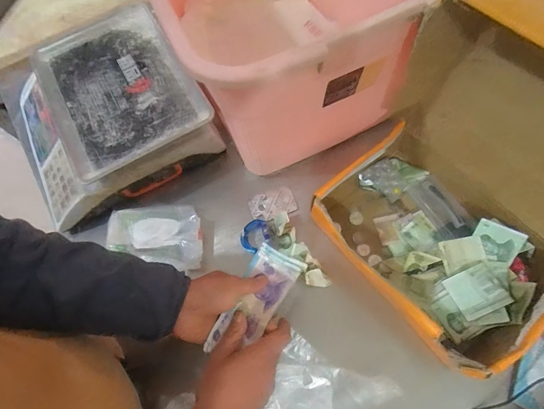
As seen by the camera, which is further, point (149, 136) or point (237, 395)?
point (149, 136)

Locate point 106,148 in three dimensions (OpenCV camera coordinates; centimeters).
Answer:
(-27.8, -9.5, 54.5)

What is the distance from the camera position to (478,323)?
0.459m

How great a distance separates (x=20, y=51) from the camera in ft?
2.460

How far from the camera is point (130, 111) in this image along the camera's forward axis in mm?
570

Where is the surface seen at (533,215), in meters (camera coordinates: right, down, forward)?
(0.346, 0.015, 0.428)

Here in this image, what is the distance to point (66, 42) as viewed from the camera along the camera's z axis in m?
0.625

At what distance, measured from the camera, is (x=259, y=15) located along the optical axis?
0.779 metres

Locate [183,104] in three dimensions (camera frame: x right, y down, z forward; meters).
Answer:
(-0.153, -0.174, 0.564)

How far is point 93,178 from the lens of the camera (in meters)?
0.507

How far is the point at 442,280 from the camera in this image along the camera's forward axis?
1.631 ft

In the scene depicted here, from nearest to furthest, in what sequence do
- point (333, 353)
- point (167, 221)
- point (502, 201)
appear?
point (502, 201) < point (333, 353) < point (167, 221)

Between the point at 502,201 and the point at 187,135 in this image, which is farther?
the point at 187,135

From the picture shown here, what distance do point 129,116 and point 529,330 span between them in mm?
666

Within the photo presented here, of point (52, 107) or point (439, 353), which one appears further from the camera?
point (52, 107)

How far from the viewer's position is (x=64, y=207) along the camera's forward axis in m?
0.565

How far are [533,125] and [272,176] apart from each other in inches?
15.30

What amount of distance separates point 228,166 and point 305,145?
156 mm

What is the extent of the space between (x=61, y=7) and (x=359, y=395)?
41.23 inches

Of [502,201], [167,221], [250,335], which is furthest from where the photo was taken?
[167,221]

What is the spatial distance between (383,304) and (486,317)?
0.469 feet

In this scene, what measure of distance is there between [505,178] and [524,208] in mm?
47

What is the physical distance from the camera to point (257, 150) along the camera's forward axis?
530mm
